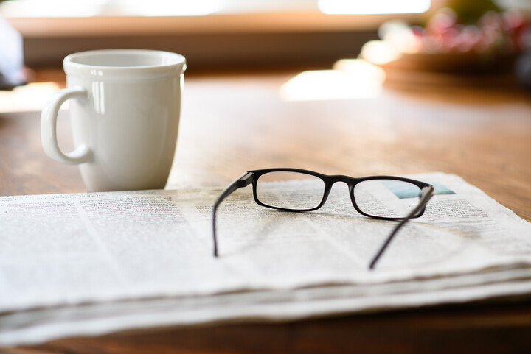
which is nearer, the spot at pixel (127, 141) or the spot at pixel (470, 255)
spot at pixel (470, 255)
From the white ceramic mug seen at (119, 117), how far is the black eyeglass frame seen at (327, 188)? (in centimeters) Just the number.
15.4
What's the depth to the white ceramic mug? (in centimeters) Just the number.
58.3
